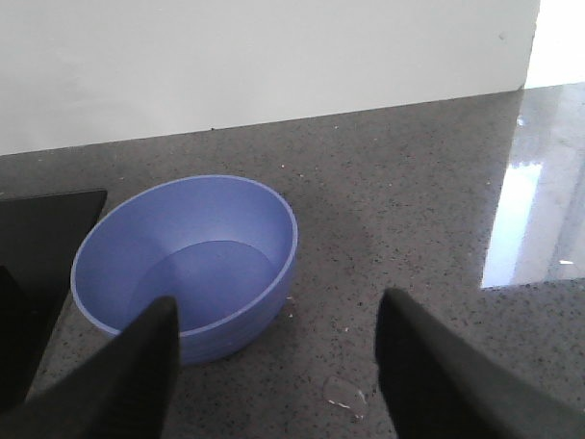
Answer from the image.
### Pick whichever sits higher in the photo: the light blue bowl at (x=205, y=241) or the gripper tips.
In the photo, the light blue bowl at (x=205, y=241) appears higher than the gripper tips.

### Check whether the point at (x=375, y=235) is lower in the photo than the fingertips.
No.

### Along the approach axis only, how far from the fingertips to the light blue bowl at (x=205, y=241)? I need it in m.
0.261 meters or so.

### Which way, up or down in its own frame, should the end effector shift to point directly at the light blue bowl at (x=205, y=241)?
Shift down.

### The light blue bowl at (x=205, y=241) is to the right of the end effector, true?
no

